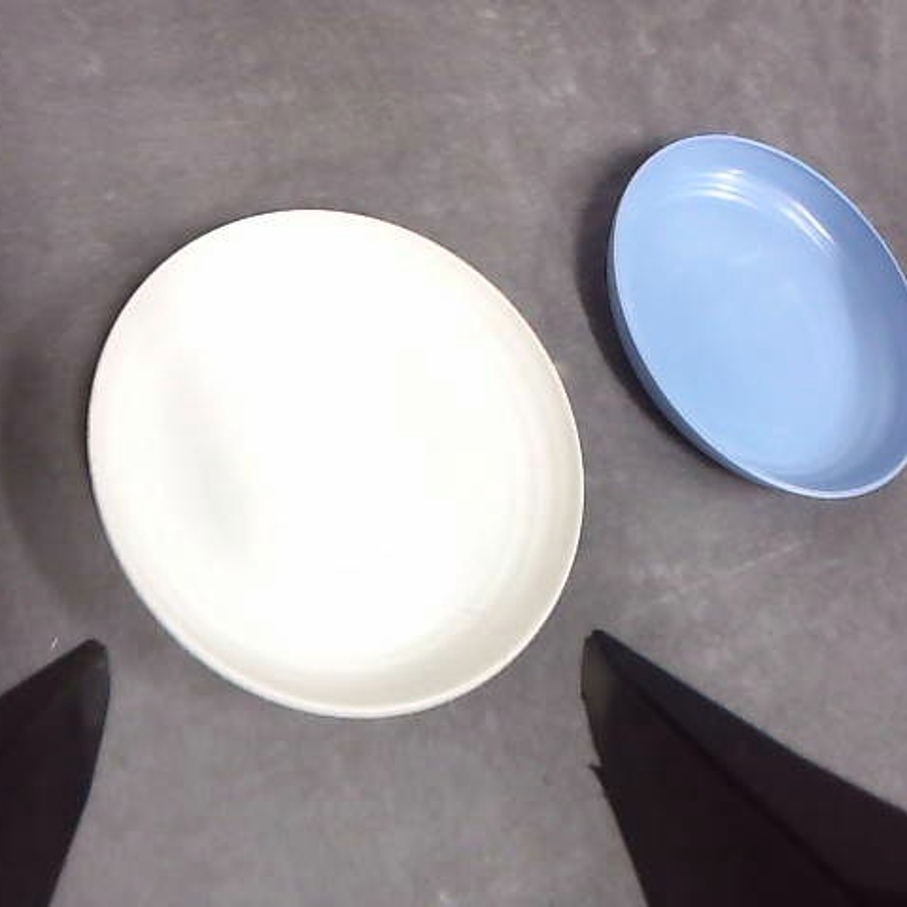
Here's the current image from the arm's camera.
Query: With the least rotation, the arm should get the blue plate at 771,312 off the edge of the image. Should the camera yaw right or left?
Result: left
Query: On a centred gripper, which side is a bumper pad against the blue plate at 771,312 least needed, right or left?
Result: left
